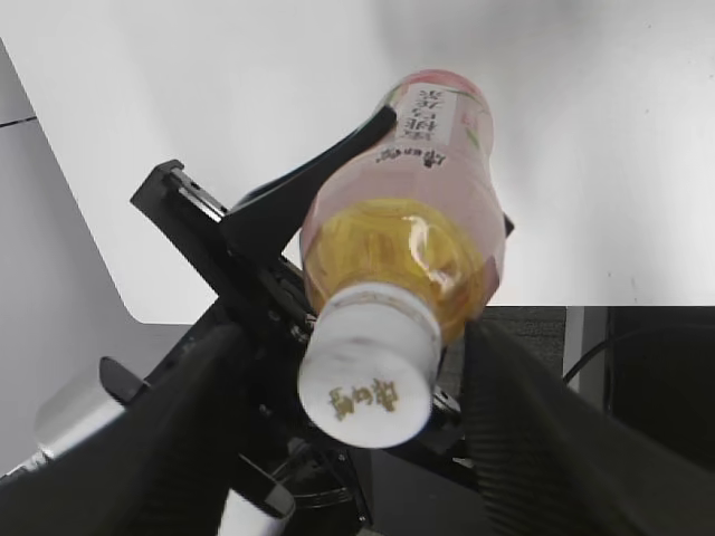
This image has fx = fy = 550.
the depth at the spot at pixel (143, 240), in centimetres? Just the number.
62.9
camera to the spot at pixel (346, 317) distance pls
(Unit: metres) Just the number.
0.114
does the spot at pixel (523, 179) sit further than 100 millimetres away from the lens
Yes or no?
yes
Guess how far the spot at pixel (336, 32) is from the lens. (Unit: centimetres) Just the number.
37.6
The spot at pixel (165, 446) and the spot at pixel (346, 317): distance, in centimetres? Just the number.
4.7
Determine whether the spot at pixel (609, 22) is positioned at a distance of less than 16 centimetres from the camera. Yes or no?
no
